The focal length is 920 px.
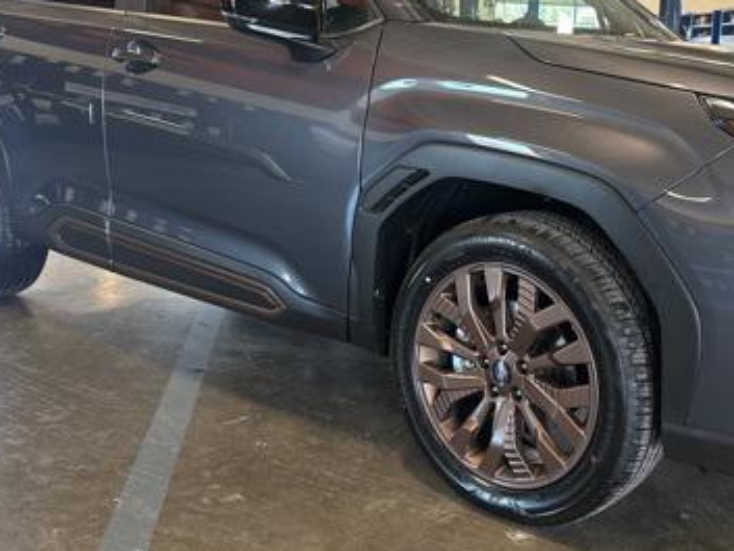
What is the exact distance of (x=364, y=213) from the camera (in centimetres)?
244

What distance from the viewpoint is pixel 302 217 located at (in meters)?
2.59

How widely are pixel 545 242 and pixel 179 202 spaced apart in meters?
1.28

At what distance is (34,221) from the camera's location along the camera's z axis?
355 cm

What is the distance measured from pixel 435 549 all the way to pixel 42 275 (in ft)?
10.2

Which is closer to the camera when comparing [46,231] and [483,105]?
[483,105]

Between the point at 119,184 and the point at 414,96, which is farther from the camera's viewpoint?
the point at 119,184

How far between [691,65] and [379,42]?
0.82 m

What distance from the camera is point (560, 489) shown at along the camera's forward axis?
7.19 feet

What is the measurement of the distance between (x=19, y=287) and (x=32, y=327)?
41cm

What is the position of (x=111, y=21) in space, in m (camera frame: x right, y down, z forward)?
(-0.84, -0.84, 3.12)

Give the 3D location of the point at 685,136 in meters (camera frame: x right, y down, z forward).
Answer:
(0.67, -0.29, 1.88)

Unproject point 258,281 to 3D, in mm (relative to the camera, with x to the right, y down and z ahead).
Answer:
(-310, 15, 2751)

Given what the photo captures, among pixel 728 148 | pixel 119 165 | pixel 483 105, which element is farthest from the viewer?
pixel 119 165

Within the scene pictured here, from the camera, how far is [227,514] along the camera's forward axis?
7.93 ft

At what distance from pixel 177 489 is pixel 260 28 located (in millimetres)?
1246

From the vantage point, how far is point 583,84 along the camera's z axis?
2047mm

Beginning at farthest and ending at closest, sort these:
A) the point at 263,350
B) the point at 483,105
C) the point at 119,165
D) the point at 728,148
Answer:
the point at 263,350 → the point at 119,165 → the point at 483,105 → the point at 728,148

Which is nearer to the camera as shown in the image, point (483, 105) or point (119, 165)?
point (483, 105)

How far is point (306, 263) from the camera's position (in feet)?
8.59

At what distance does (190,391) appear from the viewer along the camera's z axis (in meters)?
3.24

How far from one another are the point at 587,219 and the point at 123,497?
1384 mm

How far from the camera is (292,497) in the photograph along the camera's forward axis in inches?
98.1
